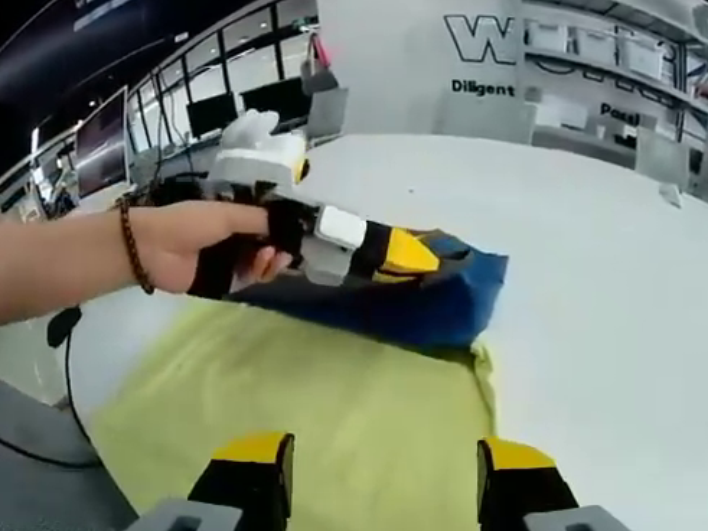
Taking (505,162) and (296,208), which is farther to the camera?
(505,162)

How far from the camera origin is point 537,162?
68.5 centimetres

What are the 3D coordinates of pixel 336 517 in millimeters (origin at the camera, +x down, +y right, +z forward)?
(152, -14, 138)

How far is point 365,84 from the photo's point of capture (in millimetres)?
2433

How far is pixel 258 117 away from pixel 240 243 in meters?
0.100

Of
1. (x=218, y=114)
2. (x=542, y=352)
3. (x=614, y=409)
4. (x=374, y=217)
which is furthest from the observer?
(x=218, y=114)

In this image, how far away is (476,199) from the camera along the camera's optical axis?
48.4 centimetres

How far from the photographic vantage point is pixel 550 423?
6.39 inches

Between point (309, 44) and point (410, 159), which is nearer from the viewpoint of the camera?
point (410, 159)

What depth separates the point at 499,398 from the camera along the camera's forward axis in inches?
7.50

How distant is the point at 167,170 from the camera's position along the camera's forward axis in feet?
7.735

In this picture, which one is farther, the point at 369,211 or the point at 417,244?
the point at 369,211

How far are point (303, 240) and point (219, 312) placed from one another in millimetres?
189

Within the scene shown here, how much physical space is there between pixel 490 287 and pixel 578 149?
2000 mm

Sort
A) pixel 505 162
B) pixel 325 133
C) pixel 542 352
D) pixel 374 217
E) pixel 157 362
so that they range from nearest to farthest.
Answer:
pixel 542 352, pixel 157 362, pixel 374 217, pixel 505 162, pixel 325 133

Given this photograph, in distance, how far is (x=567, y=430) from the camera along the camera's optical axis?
0.504ft

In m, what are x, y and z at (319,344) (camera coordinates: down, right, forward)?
(0.070, -0.031, 0.265)

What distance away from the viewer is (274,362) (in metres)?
0.254

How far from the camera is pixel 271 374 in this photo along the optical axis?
0.243 m

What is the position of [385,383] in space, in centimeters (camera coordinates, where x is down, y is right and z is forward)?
(9.0, 2.4, 22.1)

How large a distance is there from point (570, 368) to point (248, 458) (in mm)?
245

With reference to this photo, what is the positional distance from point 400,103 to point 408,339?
2.706 metres

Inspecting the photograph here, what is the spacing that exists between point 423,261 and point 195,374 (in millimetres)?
232
